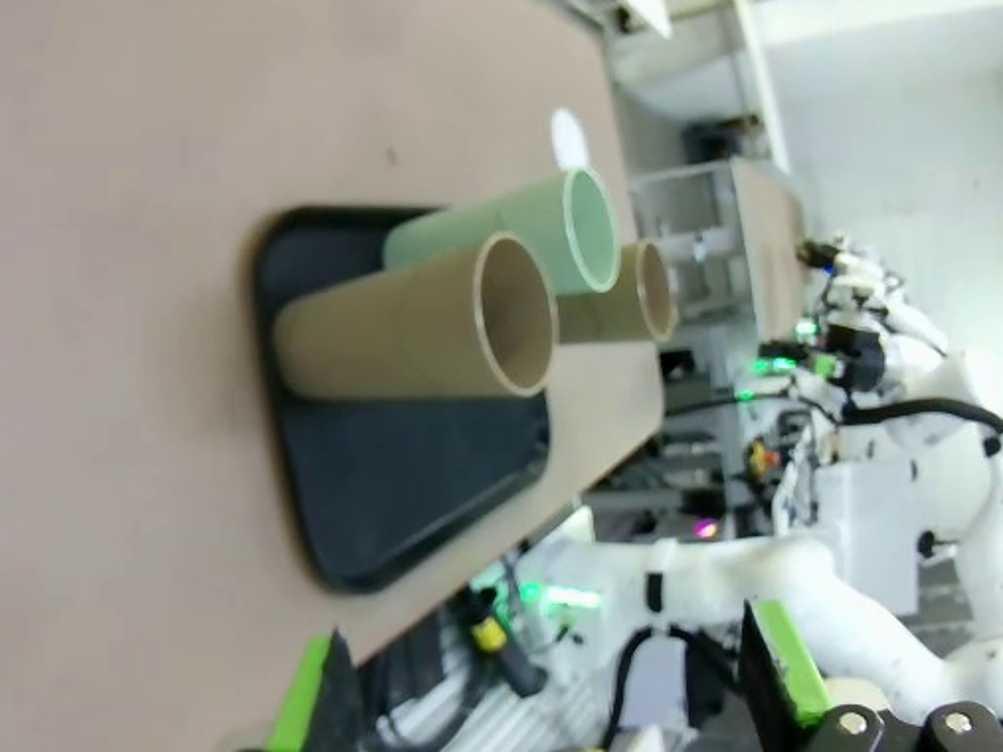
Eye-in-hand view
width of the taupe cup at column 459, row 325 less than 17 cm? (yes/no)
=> yes
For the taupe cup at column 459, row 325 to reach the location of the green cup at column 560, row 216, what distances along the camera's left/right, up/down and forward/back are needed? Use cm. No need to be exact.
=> right 6 cm, up 7 cm, forward 10 cm
